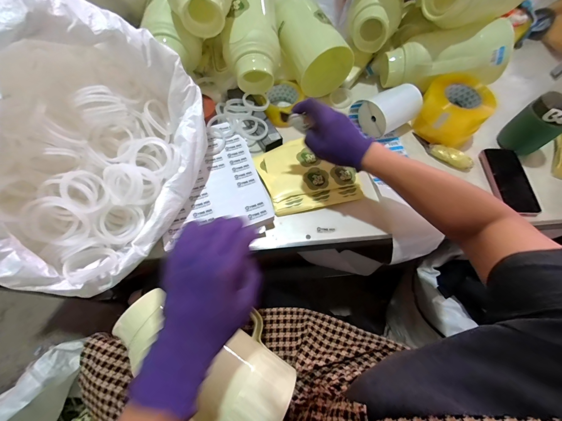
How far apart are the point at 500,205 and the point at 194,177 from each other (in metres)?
0.49

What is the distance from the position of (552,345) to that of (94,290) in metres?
0.50

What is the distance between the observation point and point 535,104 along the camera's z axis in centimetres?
50.0

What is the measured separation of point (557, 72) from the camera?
2.246 ft

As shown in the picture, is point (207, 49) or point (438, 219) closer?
point (438, 219)

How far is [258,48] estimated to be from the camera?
20.47 inches

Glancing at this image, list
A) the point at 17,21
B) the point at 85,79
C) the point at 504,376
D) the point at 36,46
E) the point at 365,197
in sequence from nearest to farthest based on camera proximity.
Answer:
the point at 504,376 < the point at 17,21 < the point at 36,46 < the point at 85,79 < the point at 365,197

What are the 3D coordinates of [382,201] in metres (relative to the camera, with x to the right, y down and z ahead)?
(0.211, -0.020, 0.517)

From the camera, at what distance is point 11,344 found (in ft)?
2.97

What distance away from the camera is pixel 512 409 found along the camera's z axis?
0.18 meters

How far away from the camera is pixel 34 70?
0.34 meters

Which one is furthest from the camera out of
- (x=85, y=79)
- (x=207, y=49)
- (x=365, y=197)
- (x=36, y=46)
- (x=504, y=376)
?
(x=207, y=49)

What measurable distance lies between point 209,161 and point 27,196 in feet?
0.92

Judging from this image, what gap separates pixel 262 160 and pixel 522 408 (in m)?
0.50

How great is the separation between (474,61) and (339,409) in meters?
0.70

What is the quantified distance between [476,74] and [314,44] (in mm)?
362

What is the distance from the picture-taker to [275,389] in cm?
32.0

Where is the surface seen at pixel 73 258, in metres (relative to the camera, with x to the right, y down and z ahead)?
(-0.299, 0.069, 0.358)

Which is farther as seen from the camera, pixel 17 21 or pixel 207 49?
pixel 207 49

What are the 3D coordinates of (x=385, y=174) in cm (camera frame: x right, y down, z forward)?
(17.1, -5.8, 40.6)

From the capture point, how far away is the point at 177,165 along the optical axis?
42.8cm

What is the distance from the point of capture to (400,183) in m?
0.40

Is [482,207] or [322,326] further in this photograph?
[322,326]
